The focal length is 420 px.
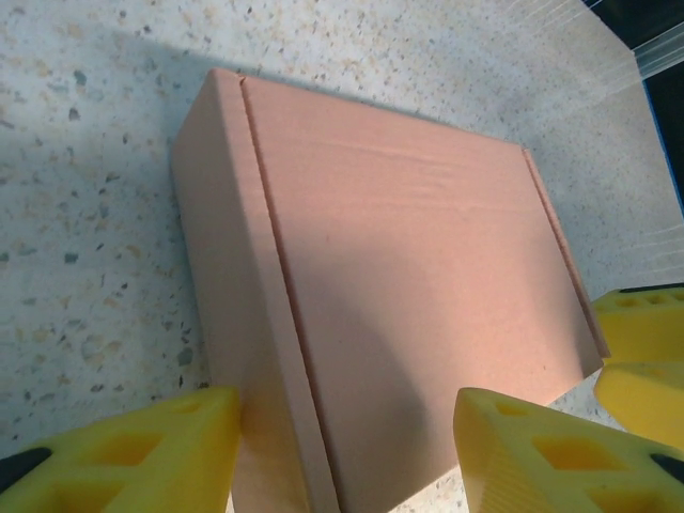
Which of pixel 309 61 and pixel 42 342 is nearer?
pixel 42 342

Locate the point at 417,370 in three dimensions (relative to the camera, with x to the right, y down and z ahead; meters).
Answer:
(0.018, 0.028, 0.101)

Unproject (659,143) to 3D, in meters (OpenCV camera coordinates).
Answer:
(0.427, -0.151, 0.553)

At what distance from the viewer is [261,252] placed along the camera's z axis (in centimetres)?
8.7

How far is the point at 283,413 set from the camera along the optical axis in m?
0.081

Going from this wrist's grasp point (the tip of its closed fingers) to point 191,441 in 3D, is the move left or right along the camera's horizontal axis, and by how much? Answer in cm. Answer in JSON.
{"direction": "left", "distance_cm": 2.6}

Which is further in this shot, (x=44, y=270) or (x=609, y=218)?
(x=609, y=218)

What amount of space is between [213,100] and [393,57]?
148 mm

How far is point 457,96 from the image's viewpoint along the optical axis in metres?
0.246

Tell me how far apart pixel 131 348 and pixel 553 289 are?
0.149 m

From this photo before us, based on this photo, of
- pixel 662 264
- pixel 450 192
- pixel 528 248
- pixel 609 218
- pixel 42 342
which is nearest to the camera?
pixel 42 342

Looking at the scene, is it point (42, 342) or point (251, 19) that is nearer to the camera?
point (42, 342)

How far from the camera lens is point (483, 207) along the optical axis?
14.7cm

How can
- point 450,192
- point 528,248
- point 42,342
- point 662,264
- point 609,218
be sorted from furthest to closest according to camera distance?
point 662,264, point 609,218, point 528,248, point 450,192, point 42,342

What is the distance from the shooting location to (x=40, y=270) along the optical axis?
100 mm

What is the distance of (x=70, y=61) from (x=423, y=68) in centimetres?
17.4

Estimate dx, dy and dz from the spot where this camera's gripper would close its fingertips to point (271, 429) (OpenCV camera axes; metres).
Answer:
(-0.016, 0.001, -0.009)

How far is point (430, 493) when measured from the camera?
0.159 meters

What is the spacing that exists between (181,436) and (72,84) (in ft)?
0.336

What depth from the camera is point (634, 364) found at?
0.471 feet

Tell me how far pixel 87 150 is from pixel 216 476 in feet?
0.299

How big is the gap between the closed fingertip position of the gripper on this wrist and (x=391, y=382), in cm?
1.2

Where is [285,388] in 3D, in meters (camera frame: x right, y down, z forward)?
(-0.011, 0.026, 0.080)

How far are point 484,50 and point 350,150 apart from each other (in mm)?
226

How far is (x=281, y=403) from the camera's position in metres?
0.081

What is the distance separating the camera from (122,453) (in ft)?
0.233

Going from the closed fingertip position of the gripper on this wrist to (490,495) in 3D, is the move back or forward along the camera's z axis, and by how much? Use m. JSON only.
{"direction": "back", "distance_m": 0.021}
